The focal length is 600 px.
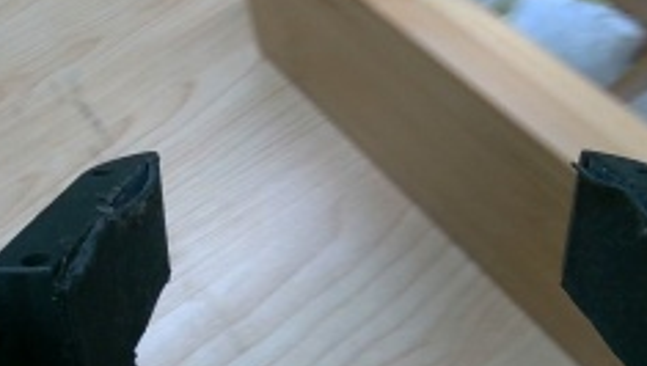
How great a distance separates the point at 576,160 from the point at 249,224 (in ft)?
0.440

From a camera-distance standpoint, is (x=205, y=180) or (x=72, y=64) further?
(x=72, y=64)

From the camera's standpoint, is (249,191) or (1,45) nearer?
(249,191)

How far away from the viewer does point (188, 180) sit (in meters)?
0.256

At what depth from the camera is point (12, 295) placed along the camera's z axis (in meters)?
0.069

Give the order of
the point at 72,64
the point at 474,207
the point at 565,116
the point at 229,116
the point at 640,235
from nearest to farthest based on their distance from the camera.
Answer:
the point at 640,235 < the point at 565,116 < the point at 474,207 < the point at 229,116 < the point at 72,64

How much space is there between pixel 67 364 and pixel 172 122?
211 mm

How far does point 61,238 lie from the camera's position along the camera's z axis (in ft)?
0.249

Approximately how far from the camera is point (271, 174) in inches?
10.01

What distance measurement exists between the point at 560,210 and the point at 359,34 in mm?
86

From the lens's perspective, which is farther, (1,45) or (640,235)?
(1,45)

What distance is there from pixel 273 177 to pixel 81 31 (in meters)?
0.140

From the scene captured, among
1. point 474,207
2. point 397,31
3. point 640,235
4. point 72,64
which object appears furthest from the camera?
point 72,64

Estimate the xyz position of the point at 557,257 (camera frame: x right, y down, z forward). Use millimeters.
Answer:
(70, 22, 178)

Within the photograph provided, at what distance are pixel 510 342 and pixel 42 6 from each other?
0.942ft

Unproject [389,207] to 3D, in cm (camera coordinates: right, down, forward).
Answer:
(2.7, 1.0, 24.1)

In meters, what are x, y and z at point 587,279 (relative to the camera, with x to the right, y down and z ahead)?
(0.043, 0.016, 0.096)

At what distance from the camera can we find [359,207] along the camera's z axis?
242 mm

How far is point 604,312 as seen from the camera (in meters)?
0.092

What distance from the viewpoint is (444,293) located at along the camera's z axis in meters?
0.220

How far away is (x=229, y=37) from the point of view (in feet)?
0.982

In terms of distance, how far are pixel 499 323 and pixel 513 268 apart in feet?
0.077

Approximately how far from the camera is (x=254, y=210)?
9.67 inches
